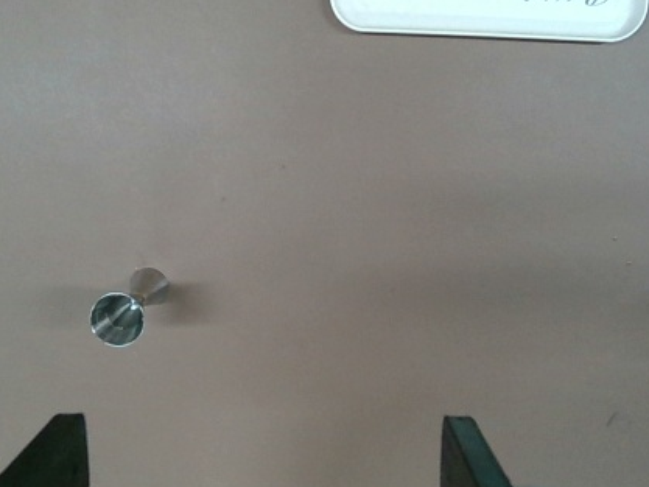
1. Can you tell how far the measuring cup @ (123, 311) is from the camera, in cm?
52.9
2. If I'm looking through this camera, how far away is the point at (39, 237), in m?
0.608
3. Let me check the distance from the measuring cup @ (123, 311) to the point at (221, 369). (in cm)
15.2
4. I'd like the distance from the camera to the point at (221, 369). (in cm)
64.3
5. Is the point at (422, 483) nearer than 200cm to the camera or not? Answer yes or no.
yes
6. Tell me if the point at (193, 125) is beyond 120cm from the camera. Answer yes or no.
no
